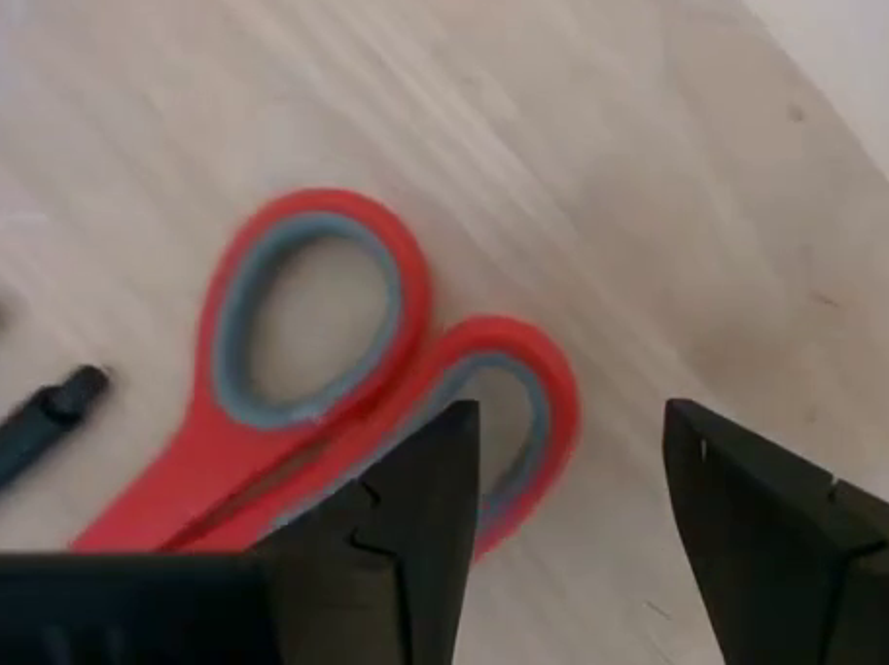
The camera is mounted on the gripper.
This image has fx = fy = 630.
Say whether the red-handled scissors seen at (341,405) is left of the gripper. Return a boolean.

true

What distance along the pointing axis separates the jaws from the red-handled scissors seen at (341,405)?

Roughly 0.2 in ahead of the tips.

